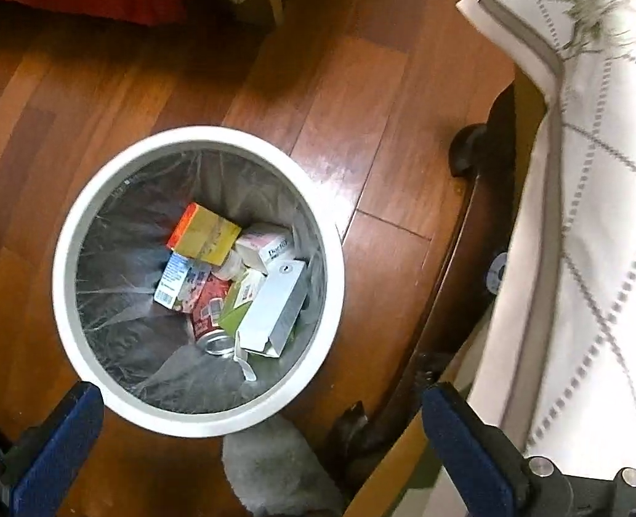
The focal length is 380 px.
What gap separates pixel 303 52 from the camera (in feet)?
1.958

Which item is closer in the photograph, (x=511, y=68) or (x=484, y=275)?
(x=484, y=275)

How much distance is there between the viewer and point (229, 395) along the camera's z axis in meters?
0.312

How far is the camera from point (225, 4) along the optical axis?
603 mm

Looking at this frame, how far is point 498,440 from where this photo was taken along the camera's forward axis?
78 mm

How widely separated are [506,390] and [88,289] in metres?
0.343

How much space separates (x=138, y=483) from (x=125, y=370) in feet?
1.243

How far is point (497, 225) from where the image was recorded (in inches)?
18.84

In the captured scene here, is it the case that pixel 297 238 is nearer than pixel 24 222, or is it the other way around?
pixel 297 238

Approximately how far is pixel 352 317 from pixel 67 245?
390 mm

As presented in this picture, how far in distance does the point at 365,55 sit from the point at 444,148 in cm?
21.1

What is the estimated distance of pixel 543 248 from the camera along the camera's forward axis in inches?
7.17

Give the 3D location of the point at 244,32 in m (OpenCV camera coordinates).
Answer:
(-0.120, -0.419, 0.605)

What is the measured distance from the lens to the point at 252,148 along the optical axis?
0.287 metres

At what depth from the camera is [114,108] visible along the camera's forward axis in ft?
1.953

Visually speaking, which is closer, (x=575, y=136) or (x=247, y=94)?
(x=575, y=136)

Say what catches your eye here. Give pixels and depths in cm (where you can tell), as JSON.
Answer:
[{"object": "long white box", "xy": [272, 313], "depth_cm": 36.7}, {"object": "white patterned cloth", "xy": [622, 226]}, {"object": "blue-white carton", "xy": [177, 284], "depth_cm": 42.8}, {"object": "orange-yellow box", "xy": [204, 233], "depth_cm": 40.3}, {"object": "red can", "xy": [207, 313], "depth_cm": 45.1}, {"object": "round white bin", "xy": [69, 251], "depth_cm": 28.4}]

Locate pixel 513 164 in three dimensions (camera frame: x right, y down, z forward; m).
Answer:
(0.265, -0.125, 0.451)
